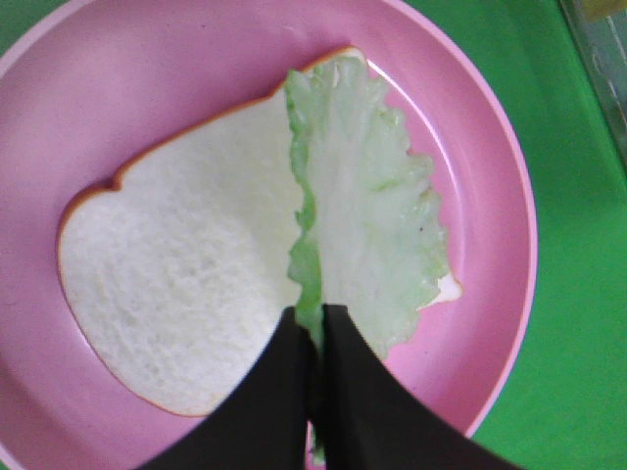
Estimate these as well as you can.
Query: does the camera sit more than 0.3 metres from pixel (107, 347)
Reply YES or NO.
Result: NO
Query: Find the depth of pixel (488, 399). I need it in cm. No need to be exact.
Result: around 19 centimetres
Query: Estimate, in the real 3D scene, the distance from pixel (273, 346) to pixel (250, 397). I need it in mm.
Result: around 18 millimetres
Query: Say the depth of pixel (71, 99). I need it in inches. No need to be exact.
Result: around 6 inches
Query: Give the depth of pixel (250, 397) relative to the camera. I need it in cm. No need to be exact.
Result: around 8 centimetres
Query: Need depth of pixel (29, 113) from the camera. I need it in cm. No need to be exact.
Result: around 16 centimetres
